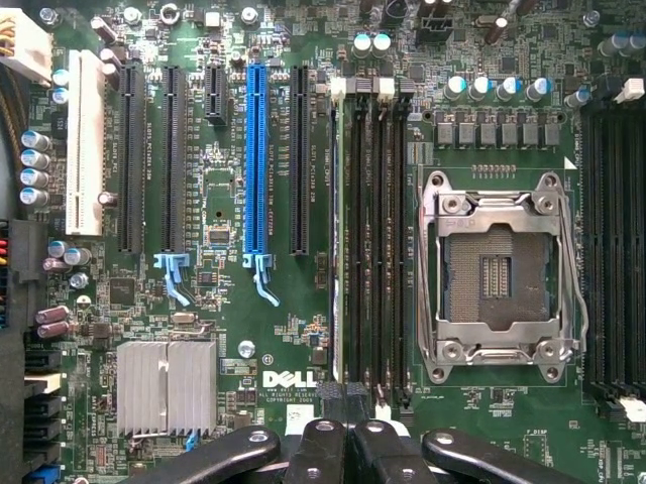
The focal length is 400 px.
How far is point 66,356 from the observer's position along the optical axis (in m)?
0.194

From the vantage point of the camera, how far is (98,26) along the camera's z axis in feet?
0.613

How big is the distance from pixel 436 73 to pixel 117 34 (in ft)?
0.530

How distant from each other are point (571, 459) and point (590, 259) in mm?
99

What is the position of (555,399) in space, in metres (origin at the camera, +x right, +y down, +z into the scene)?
(0.116, 0.076, 0.195)

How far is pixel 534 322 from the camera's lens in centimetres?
19.1

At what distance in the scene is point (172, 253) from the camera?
0.614ft

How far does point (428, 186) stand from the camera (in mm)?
196

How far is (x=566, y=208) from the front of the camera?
0.639ft

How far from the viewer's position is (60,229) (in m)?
0.193

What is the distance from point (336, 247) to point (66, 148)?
14.4 centimetres

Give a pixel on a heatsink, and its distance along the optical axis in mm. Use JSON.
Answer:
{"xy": [168, 385], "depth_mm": 186}

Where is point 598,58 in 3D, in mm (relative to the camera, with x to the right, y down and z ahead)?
(140, -95, 199)

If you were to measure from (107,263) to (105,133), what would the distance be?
0.213 ft

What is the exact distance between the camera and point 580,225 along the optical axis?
197mm
